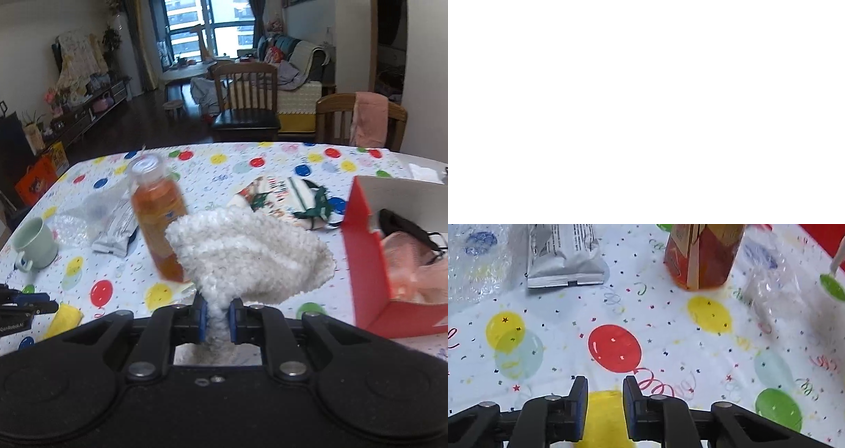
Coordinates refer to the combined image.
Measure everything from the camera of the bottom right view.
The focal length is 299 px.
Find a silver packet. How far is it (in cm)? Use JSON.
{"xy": [564, 246], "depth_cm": 28.3}
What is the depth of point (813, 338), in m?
0.259
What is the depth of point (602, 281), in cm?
29.5
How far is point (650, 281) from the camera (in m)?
0.300
